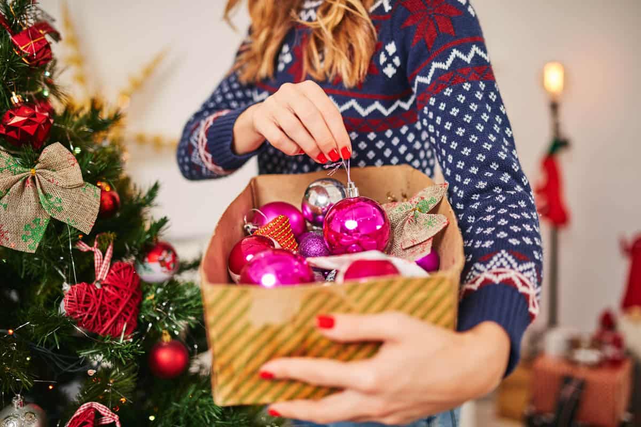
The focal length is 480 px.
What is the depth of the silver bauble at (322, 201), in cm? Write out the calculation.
Opposite edges: (338, 180), (306, 220)
Real size ≈ 6.4 cm
Apparent size = √((338 − 306)² + (220 − 180)²) = 51 px
Distance = focal length × real size ÷ apparent size = 480 × 6.4 ÷ 51 = 60.2 cm
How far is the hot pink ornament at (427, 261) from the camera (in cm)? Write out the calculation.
Opposite edges: (419, 266), (437, 253)
Real size ≈ 2.2 cm
Apparent size = √((437 − 419)² + (266 − 253)²) = 22 px
Distance = focal length × real size ÷ apparent size = 480 × 2.2 ÷ 22 = 48.0 cm
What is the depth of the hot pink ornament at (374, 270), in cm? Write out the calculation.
Opposite edges: (343, 275), (397, 268)
Real size ≈ 4.2 cm
Apparent size = √((397 − 343)² + (275 − 268)²) = 54 px
Distance = focal length × real size ÷ apparent size = 480 × 4.2 ÷ 54 = 37.3 cm
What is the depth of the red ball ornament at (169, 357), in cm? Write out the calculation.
Opposite edges: (180, 341), (158, 376)
Real size ≈ 5.6 cm
Apparent size = √((180 − 158)² + (376 − 341)²) = 41 px
Distance = focal length × real size ÷ apparent size = 480 × 5.6 ÷ 41 = 65.6 cm
